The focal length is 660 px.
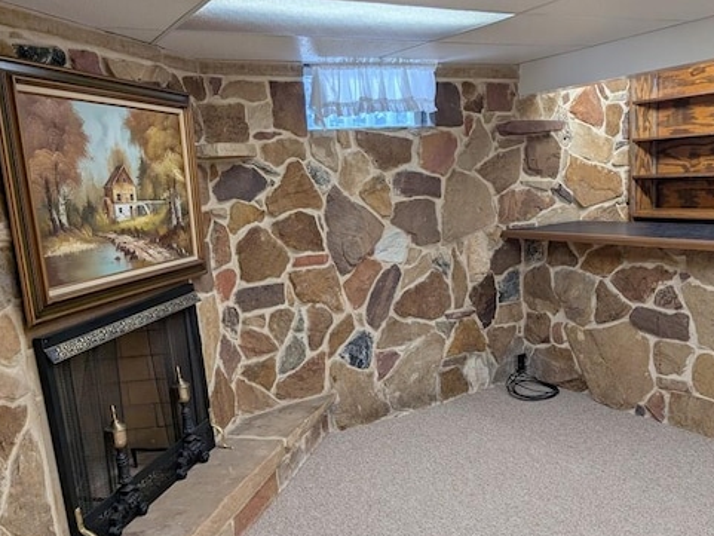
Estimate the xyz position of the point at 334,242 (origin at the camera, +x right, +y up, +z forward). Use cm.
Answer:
(-11, 13, 336)

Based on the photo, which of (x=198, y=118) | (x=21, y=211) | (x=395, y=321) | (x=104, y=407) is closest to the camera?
(x=21, y=211)

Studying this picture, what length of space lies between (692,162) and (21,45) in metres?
3.77

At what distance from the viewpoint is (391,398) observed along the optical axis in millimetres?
3591

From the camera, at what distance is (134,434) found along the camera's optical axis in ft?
8.15

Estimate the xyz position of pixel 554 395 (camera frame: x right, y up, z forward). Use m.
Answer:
(1.15, -0.74, 3.74)

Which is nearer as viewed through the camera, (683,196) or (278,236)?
(278,236)

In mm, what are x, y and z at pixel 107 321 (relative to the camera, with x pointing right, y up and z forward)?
(-822, -179, 2210)

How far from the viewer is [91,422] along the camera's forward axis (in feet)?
7.25

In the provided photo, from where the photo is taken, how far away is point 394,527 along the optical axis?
97.5 inches

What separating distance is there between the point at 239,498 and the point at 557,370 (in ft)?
7.14

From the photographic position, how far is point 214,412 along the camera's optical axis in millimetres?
2891

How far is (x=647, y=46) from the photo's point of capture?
296 centimetres

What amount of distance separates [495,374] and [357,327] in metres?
1.05

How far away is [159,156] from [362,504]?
62.7 inches

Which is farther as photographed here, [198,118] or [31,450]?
[198,118]

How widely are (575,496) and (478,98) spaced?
220 cm

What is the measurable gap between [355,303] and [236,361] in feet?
2.29

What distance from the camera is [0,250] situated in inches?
72.5

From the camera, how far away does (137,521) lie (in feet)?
7.34

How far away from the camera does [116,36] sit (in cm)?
239

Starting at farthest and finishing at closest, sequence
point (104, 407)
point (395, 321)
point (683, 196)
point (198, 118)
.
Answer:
point (683, 196) → point (395, 321) → point (198, 118) → point (104, 407)

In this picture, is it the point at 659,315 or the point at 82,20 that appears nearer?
the point at 82,20
